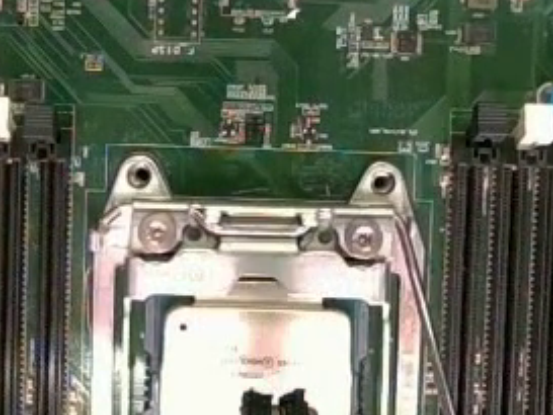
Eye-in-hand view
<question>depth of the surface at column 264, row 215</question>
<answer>Measured from the camera, the surface at column 264, row 215 is 7.2 inches away.</answer>
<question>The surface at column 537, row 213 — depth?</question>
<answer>In this image, the depth of the surface at column 537, row 213 is roughly 7.5 inches.</answer>
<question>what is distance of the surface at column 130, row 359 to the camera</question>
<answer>From where the picture was taken, the surface at column 130, row 359 is about 7.4 inches away.</answer>
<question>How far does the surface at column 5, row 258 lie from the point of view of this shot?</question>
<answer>In camera coordinates, the surface at column 5, row 258 has a depth of 7.3 inches.</answer>
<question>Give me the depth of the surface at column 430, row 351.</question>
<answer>Along the camera's viewing axis, the surface at column 430, row 351 is 7.5 inches out.</answer>
